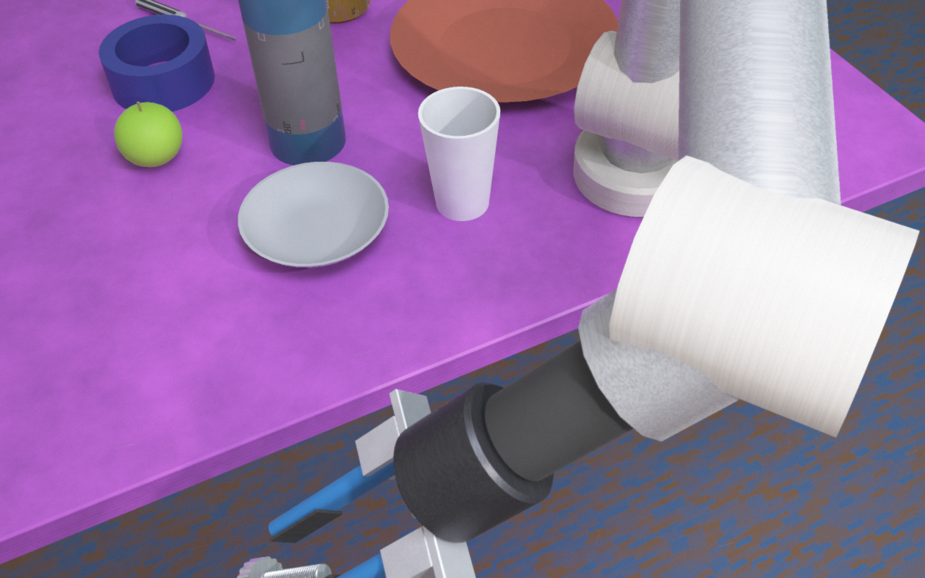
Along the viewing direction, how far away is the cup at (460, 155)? roughly 87.1 cm
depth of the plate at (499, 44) roughly 111.7 cm
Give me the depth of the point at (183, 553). roughly 163.9 cm
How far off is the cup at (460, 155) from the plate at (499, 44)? roughly 29.2 cm
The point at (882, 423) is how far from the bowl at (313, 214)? roughly 122.6 cm
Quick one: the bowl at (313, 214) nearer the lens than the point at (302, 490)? yes
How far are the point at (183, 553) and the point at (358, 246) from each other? roughly 93.6 cm
